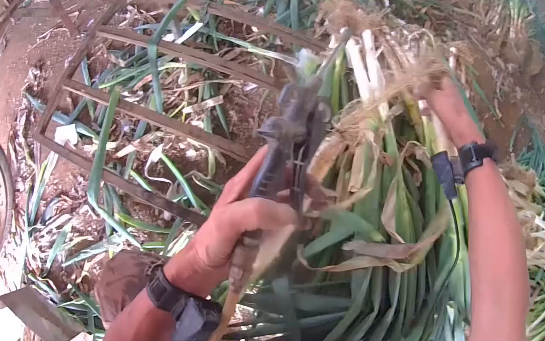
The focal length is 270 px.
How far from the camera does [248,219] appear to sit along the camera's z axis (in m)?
0.207

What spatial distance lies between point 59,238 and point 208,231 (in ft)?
3.195

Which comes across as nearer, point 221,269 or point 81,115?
point 221,269

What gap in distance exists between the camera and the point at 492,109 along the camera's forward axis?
111.0cm

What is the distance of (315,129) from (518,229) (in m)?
0.261

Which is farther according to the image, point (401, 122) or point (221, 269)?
point (401, 122)

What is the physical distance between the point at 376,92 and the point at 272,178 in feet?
1.299

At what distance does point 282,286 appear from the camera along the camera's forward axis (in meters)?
0.454

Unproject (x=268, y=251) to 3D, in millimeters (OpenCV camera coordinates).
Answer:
(-5, 98, 315)

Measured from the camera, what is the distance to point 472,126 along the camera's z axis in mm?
293

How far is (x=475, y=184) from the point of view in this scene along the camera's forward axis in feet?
0.862

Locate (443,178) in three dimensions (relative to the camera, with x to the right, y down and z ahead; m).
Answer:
(0.244, 0.009, 0.328)

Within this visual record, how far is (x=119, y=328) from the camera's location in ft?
0.759

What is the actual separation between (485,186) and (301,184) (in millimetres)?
222

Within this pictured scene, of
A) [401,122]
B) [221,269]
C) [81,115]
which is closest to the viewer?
[221,269]

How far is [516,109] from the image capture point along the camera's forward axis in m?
1.163

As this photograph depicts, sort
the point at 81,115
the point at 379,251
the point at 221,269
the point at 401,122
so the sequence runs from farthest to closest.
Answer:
the point at 81,115
the point at 401,122
the point at 379,251
the point at 221,269

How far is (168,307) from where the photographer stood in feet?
0.805

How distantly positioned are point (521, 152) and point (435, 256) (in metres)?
1.431

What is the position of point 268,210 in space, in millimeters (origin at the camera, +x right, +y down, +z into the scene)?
(-3, 31, 205)

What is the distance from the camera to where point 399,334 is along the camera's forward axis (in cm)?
38.5

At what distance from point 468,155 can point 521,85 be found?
5.911 feet
